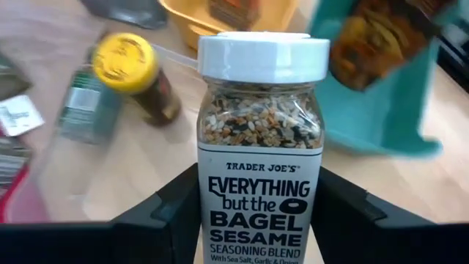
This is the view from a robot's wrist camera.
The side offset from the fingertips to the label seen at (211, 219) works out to 1.8 cm left.
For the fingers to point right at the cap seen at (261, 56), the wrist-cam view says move up.
